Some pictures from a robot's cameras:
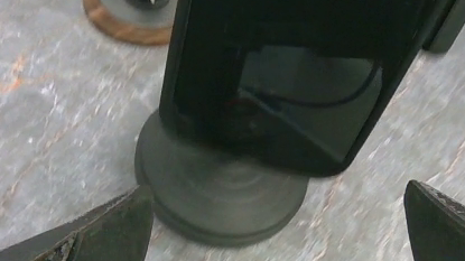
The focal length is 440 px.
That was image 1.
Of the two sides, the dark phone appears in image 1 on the right.
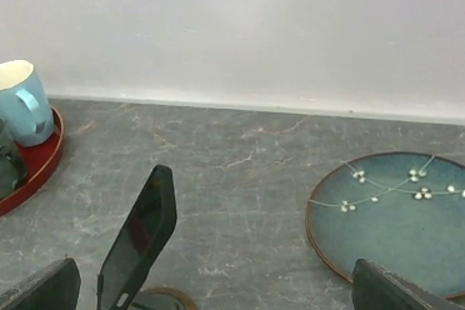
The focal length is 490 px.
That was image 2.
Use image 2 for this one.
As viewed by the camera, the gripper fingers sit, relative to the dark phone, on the right.
